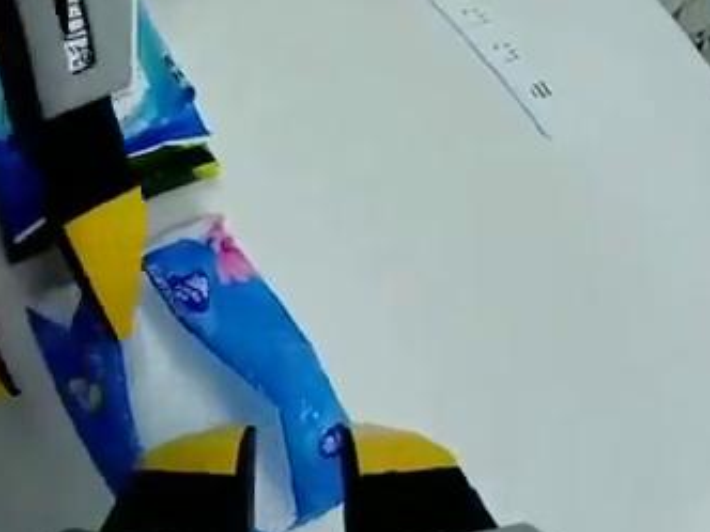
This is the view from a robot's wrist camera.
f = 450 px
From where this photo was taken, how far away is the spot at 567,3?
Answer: 41.5 cm
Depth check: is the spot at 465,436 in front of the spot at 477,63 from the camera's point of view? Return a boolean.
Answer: true
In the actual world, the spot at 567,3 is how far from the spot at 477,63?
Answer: 23.4 cm
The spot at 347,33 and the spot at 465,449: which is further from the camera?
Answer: the spot at 347,33
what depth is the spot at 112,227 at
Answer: 9.4 cm
